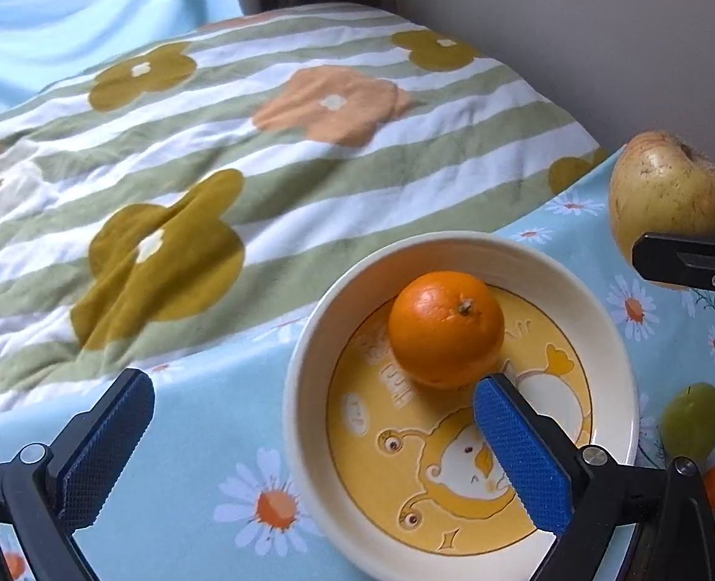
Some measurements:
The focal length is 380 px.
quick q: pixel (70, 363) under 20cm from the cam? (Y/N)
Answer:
N
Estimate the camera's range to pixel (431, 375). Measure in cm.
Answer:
Around 17.6cm
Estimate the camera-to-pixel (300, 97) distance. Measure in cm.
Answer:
Around 62.5cm
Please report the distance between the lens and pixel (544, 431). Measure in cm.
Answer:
Around 8.2cm
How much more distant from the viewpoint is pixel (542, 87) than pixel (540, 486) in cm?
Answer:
Around 74.3cm
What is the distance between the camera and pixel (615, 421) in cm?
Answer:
Around 17.5cm
